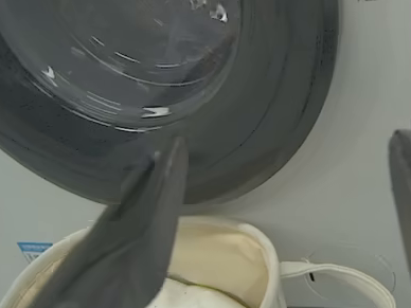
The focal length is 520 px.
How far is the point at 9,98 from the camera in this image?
2.040ft

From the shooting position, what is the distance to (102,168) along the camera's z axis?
0.613 metres

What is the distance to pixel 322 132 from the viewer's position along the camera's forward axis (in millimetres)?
526

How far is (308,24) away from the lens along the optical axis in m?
0.423

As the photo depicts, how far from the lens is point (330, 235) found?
1.978 ft

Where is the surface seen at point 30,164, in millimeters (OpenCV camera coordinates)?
(-202, 10, 654)

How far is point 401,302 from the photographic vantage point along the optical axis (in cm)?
62.7

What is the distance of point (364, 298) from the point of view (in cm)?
63.9

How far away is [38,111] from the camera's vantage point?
2.051ft

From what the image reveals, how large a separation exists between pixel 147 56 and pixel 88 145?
0.120 m

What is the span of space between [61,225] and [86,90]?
0.211 metres

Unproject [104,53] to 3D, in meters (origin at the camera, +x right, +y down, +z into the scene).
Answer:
(-0.121, -0.121, 0.640)

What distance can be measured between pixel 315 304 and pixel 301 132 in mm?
296

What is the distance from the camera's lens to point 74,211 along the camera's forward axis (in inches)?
28.89

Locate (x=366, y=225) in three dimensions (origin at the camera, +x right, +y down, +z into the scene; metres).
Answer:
(0.178, 0.081, 0.575)

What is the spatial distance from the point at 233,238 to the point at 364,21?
29.1 cm

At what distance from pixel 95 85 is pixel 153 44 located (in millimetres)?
95
